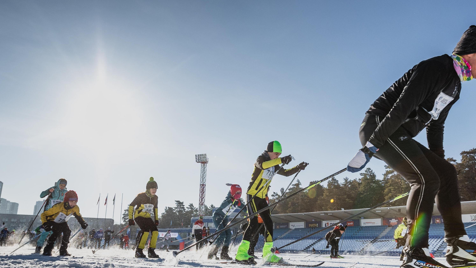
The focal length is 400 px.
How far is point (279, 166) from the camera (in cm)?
436.8
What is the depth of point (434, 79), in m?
2.27
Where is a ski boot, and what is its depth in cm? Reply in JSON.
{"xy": [426, 266], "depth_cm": 225.7}
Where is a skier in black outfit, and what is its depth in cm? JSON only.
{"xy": [428, 163], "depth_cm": 231.7}
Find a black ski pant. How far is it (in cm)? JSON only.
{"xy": [420, 182], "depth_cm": 231.3}
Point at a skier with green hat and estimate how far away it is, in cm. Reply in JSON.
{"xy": [261, 200], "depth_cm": 433.1}
